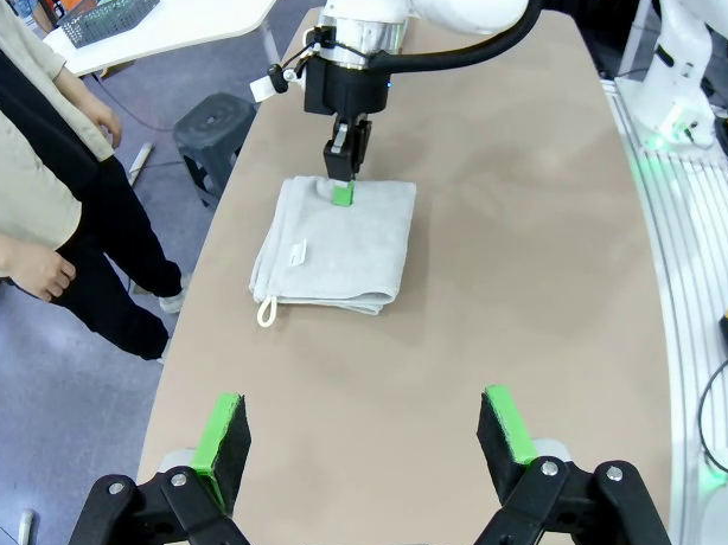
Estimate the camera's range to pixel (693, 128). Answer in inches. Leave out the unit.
26.6
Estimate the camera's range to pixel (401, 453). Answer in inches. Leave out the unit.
15.9
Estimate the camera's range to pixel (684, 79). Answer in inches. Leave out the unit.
23.9
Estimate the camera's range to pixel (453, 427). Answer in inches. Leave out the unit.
16.1
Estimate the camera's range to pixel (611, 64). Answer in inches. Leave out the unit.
79.2
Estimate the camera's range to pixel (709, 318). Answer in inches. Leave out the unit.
21.6
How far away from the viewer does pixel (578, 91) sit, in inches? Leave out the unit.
24.7
